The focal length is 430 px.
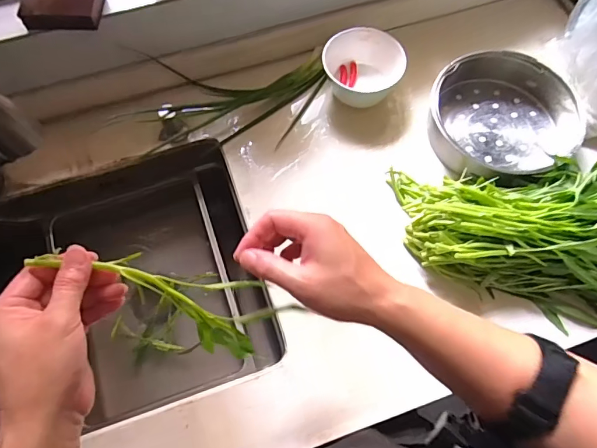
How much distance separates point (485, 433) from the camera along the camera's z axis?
0.321 m

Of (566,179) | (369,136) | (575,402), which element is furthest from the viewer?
(369,136)

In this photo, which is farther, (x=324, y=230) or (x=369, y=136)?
(x=369, y=136)

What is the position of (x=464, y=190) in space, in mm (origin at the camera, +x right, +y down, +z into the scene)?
(214, -43, 552)

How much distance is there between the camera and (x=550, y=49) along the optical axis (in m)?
0.699

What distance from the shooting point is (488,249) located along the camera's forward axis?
0.536 metres

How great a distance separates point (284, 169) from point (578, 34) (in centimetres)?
48.1

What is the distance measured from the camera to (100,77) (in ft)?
2.182

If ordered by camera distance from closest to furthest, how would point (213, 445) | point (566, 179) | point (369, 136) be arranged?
point (213, 445), point (566, 179), point (369, 136)

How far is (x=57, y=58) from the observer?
60.9 cm

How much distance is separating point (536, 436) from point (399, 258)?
32.3 cm

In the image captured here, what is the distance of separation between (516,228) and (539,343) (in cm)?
23.6

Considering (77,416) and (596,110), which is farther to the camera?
(596,110)

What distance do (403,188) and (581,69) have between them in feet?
1.066

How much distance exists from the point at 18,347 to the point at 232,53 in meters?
0.599

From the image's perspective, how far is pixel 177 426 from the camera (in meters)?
0.520

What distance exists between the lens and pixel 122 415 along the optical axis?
2.177 feet

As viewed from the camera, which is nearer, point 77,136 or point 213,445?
point 213,445

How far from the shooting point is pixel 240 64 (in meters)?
0.740

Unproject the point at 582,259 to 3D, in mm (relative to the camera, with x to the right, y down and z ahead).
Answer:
(348, 44, 528)

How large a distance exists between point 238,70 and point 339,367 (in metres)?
0.505

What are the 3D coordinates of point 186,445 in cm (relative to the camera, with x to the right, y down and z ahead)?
(-13.2, 26.1, 50.7)

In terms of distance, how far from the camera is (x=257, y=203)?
0.645m
